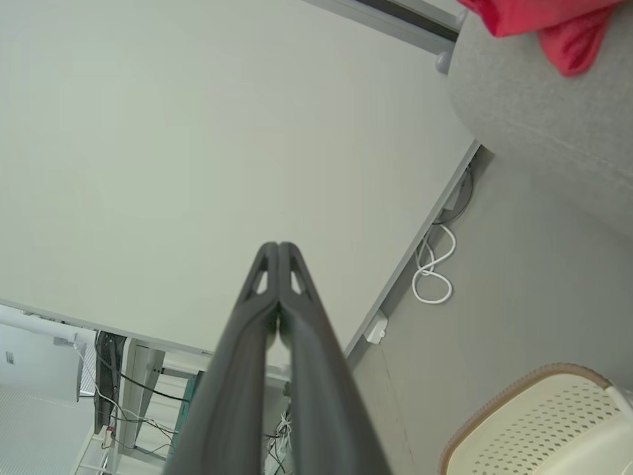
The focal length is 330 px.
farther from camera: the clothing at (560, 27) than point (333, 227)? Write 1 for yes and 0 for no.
0
